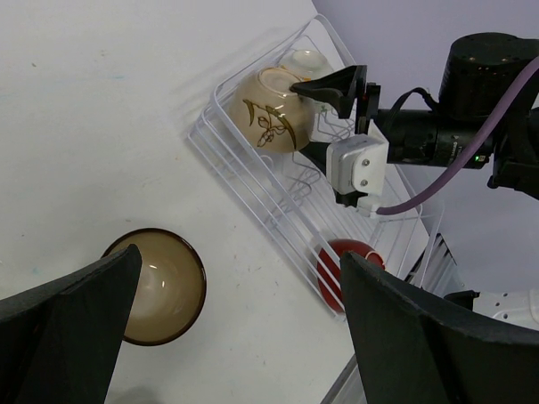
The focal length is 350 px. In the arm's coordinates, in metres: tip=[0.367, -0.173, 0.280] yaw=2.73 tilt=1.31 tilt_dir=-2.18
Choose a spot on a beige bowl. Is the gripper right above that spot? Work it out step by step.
Beige bowl: pixel (274, 117)
Where the gripper would land: (93, 307)
Gap right in the image ≈ 0.137 m
Gap up in the image ≈ 0.215 m
Image right, in the arm's axes = (cos(yaw), sin(yaw)) = (cos(2.73), sin(2.73)) = (-0.916, 0.400)
Image up, in the arm's axes = (-sin(yaw), cos(yaw)) = (-0.400, -0.916)
Move = gap right * image right + gap up * image up = 0.137 * (-0.916, 0.400) + 0.215 * (-0.400, -0.916) = (-0.211, -0.142) m
Target = tip + move = (0.367, -0.173) + (-0.211, -0.142) = (0.156, -0.315) m
Length of the move = sqrt((-0.211)^2 + (-0.142)^2) = 0.254 m
Lined up (within 0.02 m)? 0.254 >= 0.02, so no
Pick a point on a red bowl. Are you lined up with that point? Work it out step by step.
Red bowl: pixel (339, 244)
Where the gripper would land: (93, 307)
Gap right in the image ≈ 0.329 m
Gap up in the image ≈ 0.114 m
Image right, in the arm's axes = (cos(yaw), sin(yaw)) = (cos(2.73), sin(2.73)) = (-0.916, 0.400)
Image up, in the arm's axes = (-sin(yaw), cos(yaw)) = (-0.400, -0.916)
Move = gap right * image right + gap up * image up = 0.329 * (-0.916, 0.400) + 0.114 * (-0.400, -0.916) = (-0.347, 0.027) m
Target = tip + move = (0.367, -0.173) + (-0.347, 0.027) = (0.020, -0.146) m
Length of the move = sqrt((-0.347)^2 + 0.027^2) = 0.348 m
Lined up (within 0.02 m)? 0.348 >= 0.02, so no
